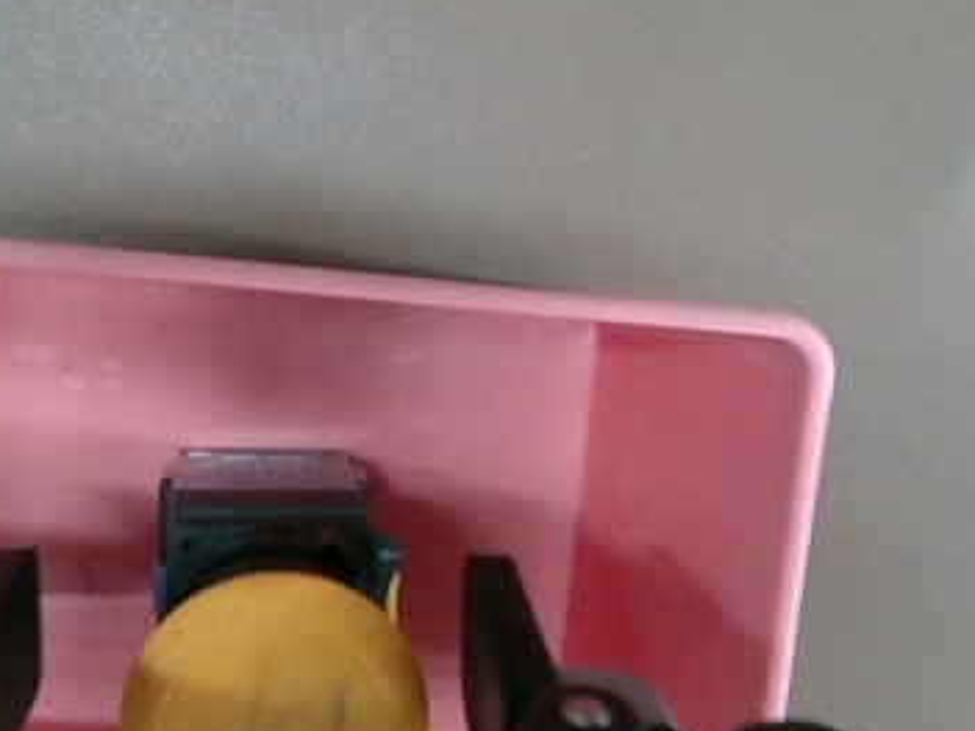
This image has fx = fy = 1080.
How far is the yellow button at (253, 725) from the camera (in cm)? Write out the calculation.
Physical size ≈ 3.7 cm
Opposite edges: (120, 725), (426, 725)
Size in the image = 426 - 120 = 306 px
Depth = focal length × physical size / size in the image = 1080 × 3.7 / 306 = 13.1 cm
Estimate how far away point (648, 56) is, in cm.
21.3
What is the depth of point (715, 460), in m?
0.171
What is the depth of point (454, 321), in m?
0.211
